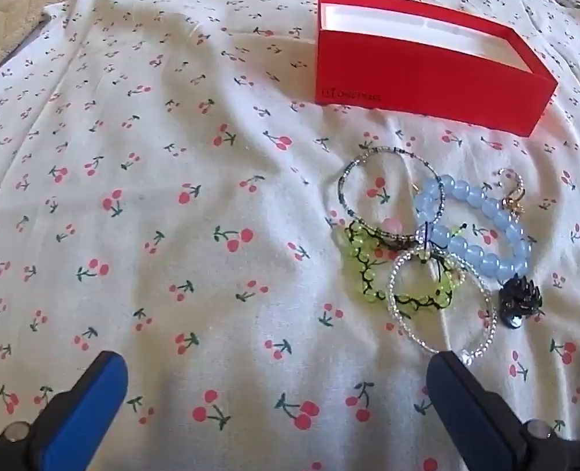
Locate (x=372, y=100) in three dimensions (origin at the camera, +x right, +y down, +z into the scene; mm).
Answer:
(57, -93, 227)

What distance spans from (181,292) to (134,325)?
28 millimetres

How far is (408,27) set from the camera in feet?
0.774

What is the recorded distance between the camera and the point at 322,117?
0.225 metres

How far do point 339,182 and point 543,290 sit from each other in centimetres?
13.5

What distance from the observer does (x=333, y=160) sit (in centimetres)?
20.4

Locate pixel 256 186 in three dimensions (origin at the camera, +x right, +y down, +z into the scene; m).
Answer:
(-0.018, -0.027, 0.190)

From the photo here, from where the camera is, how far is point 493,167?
0.204m

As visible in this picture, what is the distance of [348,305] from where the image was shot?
15.9cm

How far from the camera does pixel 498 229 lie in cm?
18.4

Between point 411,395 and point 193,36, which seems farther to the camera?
point 193,36

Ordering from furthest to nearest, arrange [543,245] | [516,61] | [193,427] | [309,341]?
[516,61] → [543,245] → [309,341] → [193,427]

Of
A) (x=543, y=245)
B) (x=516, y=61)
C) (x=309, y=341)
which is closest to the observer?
(x=309, y=341)

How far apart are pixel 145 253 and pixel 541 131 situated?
0.300 m

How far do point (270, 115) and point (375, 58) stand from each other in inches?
3.03

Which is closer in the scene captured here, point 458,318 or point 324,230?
point 458,318

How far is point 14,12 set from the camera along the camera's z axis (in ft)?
1.062

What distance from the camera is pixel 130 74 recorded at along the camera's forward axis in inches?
9.91

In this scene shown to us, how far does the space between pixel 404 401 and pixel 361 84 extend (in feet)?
0.622

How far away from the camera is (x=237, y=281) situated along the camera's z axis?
161mm

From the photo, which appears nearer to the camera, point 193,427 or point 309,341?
point 193,427

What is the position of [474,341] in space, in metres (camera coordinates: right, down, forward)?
(0.089, 0.049, 0.148)

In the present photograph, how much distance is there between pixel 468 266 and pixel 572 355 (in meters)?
0.082
